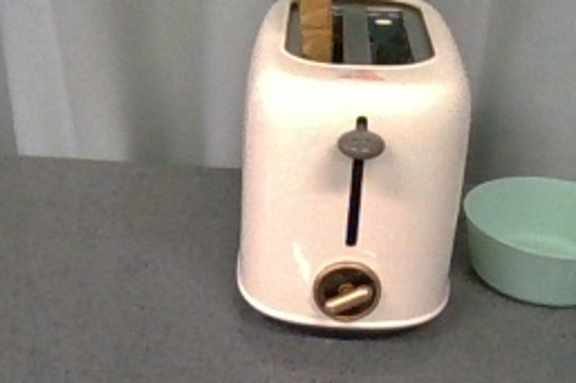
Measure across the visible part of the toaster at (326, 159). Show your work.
Actual span: about 12.3 cm
Edge pixels: (245, 155), (462, 167)
Span in pixels = sqrt((462 - 245)^2 + (167 - 155)^2) = 217 px
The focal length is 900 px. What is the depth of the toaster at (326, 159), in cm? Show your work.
Distance = focal length * actual span / span in pixels = 900 * 12.3 / 217 = 51.0 cm
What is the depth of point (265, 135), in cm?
50.0
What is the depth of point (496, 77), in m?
0.721
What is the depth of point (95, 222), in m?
0.699
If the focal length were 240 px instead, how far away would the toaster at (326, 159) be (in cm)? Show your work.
Distance = focal length * actual span / span in pixels = 240 * 12.3 / 217 = 13.6 cm
